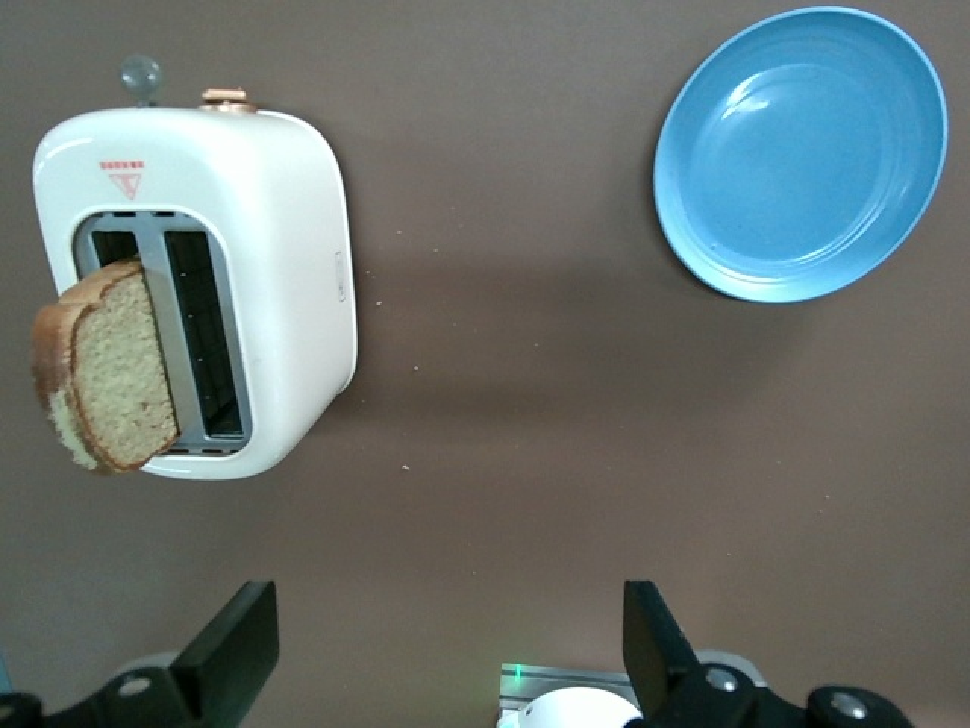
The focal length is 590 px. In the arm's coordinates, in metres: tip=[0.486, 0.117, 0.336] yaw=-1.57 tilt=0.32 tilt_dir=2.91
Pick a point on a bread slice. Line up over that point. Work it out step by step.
Bread slice: at (99, 364)
Spot straight below the gripper: (508, 280)
Offset right in the image ≈ -0.202 m
Offset up in the image ≈ 0.010 m (as if seen from straight overhead; perspective puts the point's pixel below the landing spot)
Image right, in the arm's axes = (cos(yaw), sin(yaw)) = (cos(-1.57), sin(-1.57)) = (0.001, -1.000)
Image up, in the arm's axes = (-sin(yaw), cos(yaw)) = (1.000, 0.001)
Move = offset right × image right + offset up × image up = -0.202 × (0.001, -1.000) + 0.010 × (1.000, 0.001) = (0.010, 0.202) m
New position = tip + move = (0.486, 0.117) + (0.010, 0.202) = (0.496, 0.319) m
Length of the move = √(0.010² + 0.202²) = 0.202 m
Lined up before moving (within 0.02 m)? 0.202 ≥ 0.02, so no
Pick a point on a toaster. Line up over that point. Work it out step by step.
Toaster: at (220, 190)
Spot straight below the gripper: (508, 280)
Offset right in the image ≈ -0.145 m
Offset up in the image ≈ 0.091 m
Image right, in the arm's axes = (cos(yaw), sin(yaw)) = (cos(-1.57), sin(-1.57)) = (0.001, -1.000)
Image up, in the arm's axes = (-sin(yaw), cos(yaw)) = (1.000, 0.001)
Move = offset right × image right + offset up × image up = -0.145 × (0.001, -1.000) + 0.091 × (1.000, 0.001) = (0.091, 0.145) m
New position = tip + move = (0.486, 0.117) + (0.091, 0.145) = (0.577, 0.262) m
Length of the move = √(0.091² + 0.145²) = 0.171 m
Lined up before moving (within 0.02 m)? 0.171 ≥ 0.02, so no
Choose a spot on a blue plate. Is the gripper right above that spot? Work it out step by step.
Blue plate: at (804, 143)
Spot straight below the gripper: (508, 280)
Offset right in the image ≈ 0.216 m
Offset up in the image ≈ 0.104 m
Image right, in the arm's axes = (cos(yaw), sin(yaw)) = (cos(-1.57), sin(-1.57)) = (0.001, -1.000)
Image up, in the arm's axes = (-sin(yaw), cos(yaw)) = (1.000, 0.001)
Move = offset right × image right + offset up × image up = 0.216 × (0.001, -1.000) + 0.104 × (1.000, 0.001) = (0.104, -0.216) m
New position = tip + move = (0.486, 0.117) + (0.104, -0.216) = (0.590, -0.099) m
Length of the move = √(0.104² + (-0.216)²) = 0.240 m
Lined up (within 0.02 m)? 0.240 ≥ 0.02, so no
